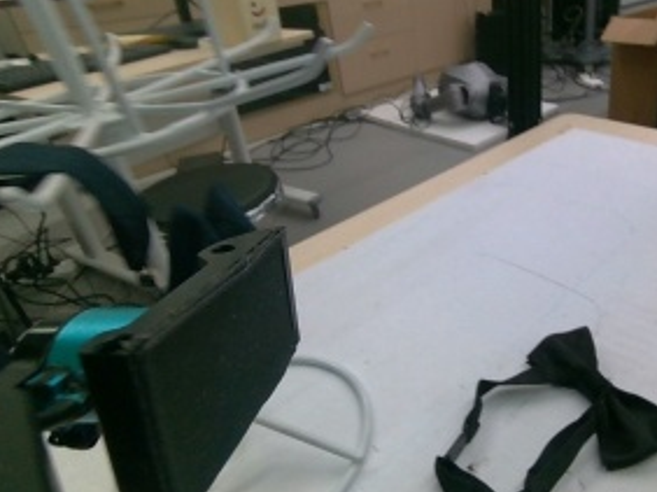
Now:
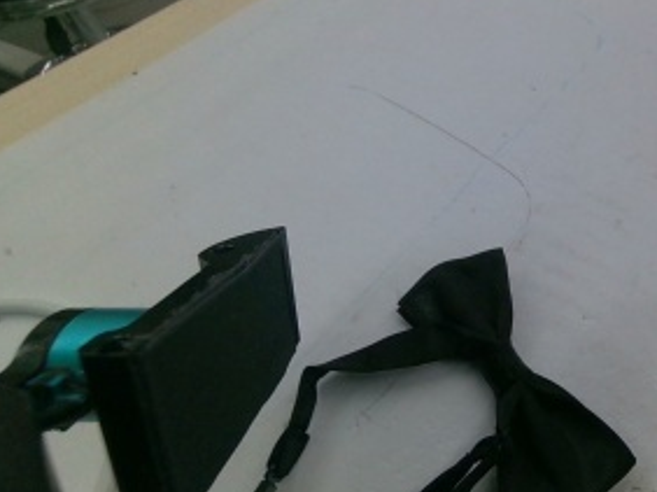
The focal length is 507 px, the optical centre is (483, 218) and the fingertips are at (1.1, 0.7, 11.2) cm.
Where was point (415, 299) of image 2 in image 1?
[537, 353]
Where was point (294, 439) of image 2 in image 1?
[473, 422]
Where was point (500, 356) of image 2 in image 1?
[593, 375]
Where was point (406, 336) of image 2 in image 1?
[533, 371]
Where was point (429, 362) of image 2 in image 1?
[549, 383]
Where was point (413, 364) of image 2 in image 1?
[539, 383]
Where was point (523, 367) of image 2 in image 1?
[607, 380]
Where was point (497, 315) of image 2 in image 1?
[589, 357]
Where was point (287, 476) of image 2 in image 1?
[469, 445]
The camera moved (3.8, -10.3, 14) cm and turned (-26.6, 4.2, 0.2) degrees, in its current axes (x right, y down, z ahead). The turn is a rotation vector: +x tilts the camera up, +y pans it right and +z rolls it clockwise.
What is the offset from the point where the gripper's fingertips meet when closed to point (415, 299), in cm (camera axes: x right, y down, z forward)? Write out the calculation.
Same point in image 1: (537, 353)
Lens distortion: small
With the camera's turn undone = (537, 353) rotated by (26.6, -4.2, -0.2) degrees = (499, 113)
Parallax in y = 113 - 299 = -186 px
Pixels from centre = 113 - 218 = -105 px
Depth = (focal length · move down - pixels from centre · move ahead) / parallax = (507 · (-10.3) - (-105) · 14) / (-186) = (-5222.1 - (-1470)) / (-186) = -3752.1 / (-186) = 20.2 cm
Right of the camera = (x - centre x) · depth / focal length = (415 - 483) · 20.2 / 507 = -2.7 cm
Down from the camera = (y - centre y) · depth / focal length = (299 - 218) · 20.2 / 507 = 3.2 cm
Offset = (right, down, depth) - fingertips = (-2.7, 3.2, 20.2) - (1.1, 0.7, 11.2) = (-3.8, 2.5, 9.0) cm
Between the fingers? no
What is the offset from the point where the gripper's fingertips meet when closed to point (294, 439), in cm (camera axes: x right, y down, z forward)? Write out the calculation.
Same point in image 1: (473, 422)
Lens distortion: small
With the camera's turn undone = (473, 422) rotated by (26.6, -4.2, -0.2) degrees = (437, 177)
Parallax in y = 177 - 439 = -262 px
Pixels from centre = 177 - 218 = -41 px
Depth = (focal length · move down - pixels from centre · move ahead) / parallax = (507 · (-10.3) - (-41) · 14) / (-262) = (-5222.1 - (-574)) / (-262) = -4648.1 / (-262) = 17.7 cm
Right of the camera = (x - centre x) · depth / focal length = (294 - 483) · 17.7 / 507 = -6.6 cm
Down from the camera = (y - centre y) · depth / focal length = (439 - 218) · 17.7 / 507 = 7.7 cm
Offset = (right, down, depth) - fingertips = (-6.6, 7.7, 17.7) - (1.1, 0.7, 11.2) = (-7.7, 7.0, 6.5) cm
Between the fingers? no
